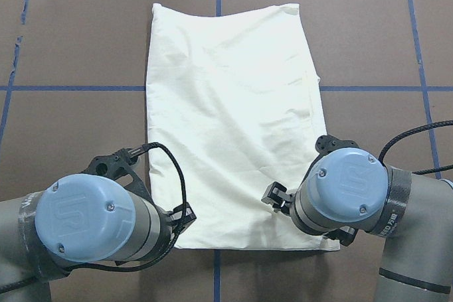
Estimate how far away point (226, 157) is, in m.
0.845
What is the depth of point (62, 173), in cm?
83.3
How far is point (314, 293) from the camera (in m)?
0.767
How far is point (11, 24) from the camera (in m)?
0.942
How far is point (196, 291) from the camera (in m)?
0.766
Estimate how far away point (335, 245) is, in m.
0.791
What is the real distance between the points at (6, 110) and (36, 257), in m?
0.543
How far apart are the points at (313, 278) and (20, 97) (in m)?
0.637
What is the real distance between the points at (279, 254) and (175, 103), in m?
0.338
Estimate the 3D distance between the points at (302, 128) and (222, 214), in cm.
22.1
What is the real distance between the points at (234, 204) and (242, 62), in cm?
28.4
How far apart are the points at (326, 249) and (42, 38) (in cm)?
68.2
